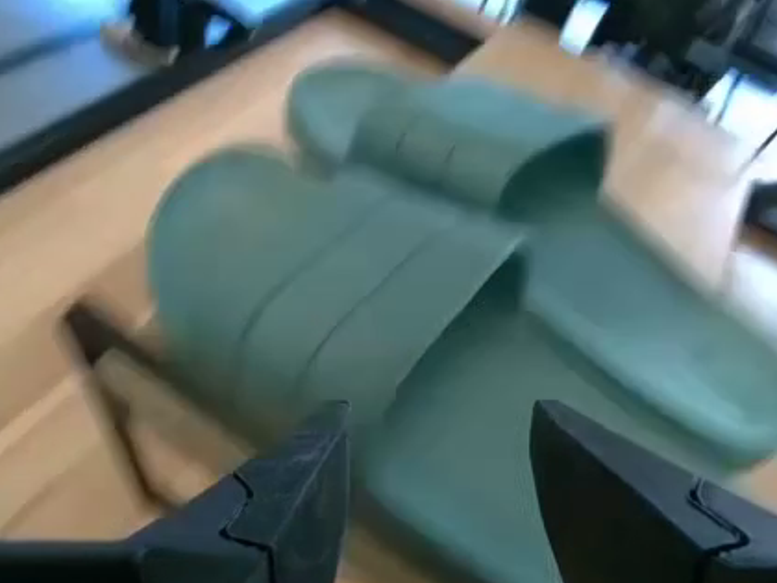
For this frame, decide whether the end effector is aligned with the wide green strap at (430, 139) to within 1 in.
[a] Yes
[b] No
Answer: b
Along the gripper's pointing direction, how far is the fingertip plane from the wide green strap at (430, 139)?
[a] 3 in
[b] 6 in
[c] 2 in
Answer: b
